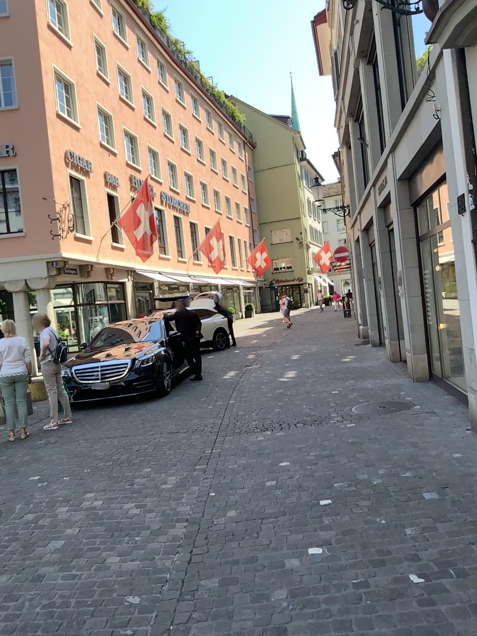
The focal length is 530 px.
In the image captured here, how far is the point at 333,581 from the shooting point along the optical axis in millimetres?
2719

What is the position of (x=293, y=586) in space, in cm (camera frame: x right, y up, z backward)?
(28, -138, -272)

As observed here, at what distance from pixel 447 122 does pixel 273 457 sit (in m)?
3.34

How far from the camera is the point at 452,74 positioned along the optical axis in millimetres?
4352

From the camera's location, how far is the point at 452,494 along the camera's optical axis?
3.68m

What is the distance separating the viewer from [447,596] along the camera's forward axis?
2.46 m

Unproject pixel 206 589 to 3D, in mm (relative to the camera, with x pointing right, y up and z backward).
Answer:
(-176, -1444, -2816)

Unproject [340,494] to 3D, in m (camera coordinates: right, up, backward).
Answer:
(0.74, -1.31, -3.91)

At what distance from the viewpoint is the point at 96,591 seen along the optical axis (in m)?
2.89

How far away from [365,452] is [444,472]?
0.83m

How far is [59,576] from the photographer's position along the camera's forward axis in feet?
10.2

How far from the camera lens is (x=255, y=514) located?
3725mm

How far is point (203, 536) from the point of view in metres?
3.46

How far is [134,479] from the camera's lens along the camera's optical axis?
4.75m
